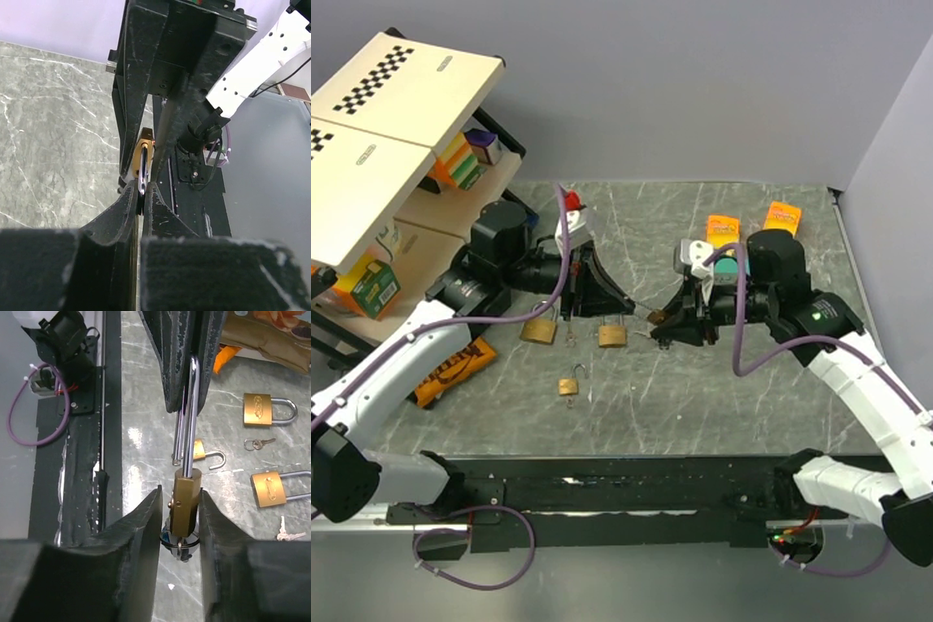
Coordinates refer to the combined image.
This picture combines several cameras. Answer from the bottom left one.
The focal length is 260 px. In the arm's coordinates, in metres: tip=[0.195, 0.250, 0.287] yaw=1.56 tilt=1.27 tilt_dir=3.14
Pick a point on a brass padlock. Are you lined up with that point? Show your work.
Brass padlock: pixel (187, 498)
Spot straight below the gripper: (180, 496)
Gap right in the image ≈ 0.006 m
Gap up in the image ≈ -0.011 m
Image right, in the arm's axes = (cos(yaw), sin(yaw)) = (cos(1.56), sin(1.56)) = (0.011, 1.000)
Image up, in the arm's axes = (-sin(yaw), cos(yaw)) = (-1.000, 0.011)
Move = gap right × image right + gap up × image up = 0.006 × (0.011, 1.000) + (-0.011) × (-1.000, 0.011) = (0.011, 0.006) m
Goal = tip + move = (0.195, 0.250) + (0.011, 0.006) = (0.206, 0.256) m
Length of the move = √(0.011² + 0.006²) = 0.013 m
Lined up (within 0.02 m)? 0.013 < 0.02, so yes
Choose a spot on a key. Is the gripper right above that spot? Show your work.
Key: pixel (182, 543)
Spot straight below the gripper: (180, 496)
Gap right in the image ≈ 0.002 m
Gap up in the image ≈ -0.028 m
Image right, in the arm's axes = (cos(yaw), sin(yaw)) = (cos(1.56), sin(1.56)) = (0.011, 1.000)
Image up, in the arm's axes = (-sin(yaw), cos(yaw)) = (-1.000, 0.011)
Move = gap right × image right + gap up × image up = 0.002 × (0.011, 1.000) + (-0.028) × (-1.000, 0.011) = (0.028, 0.002) m
Goal = tip + move = (0.195, 0.250) + (0.028, 0.002) = (0.223, 0.252) m
Length of the move = √(0.028² + 0.002²) = 0.028 m
Lined up (within 0.02 m)? 0.028 ≥ 0.02, so no
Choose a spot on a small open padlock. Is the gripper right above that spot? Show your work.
Small open padlock: pixel (203, 454)
Spot straight below the gripper: (180, 496)
Gap right in the image ≈ 0.020 m
Gap up in the image ≈ 0.150 m
Image right, in the arm's axes = (cos(yaw), sin(yaw)) = (cos(1.56), sin(1.56)) = (0.011, 1.000)
Image up, in the arm's axes = (-sin(yaw), cos(yaw)) = (-1.000, 0.011)
Move = gap right × image right + gap up × image up = 0.020 × (0.011, 1.000) + 0.150 × (-1.000, 0.011) = (-0.150, 0.022) m
Goal = tip + move = (0.195, 0.250) + (-0.150, 0.022) = (0.045, 0.272) m
Length of the move = √((-0.150)² + 0.022²) = 0.152 m
Lined up (within 0.02 m)? 0.152 ≥ 0.02, so no
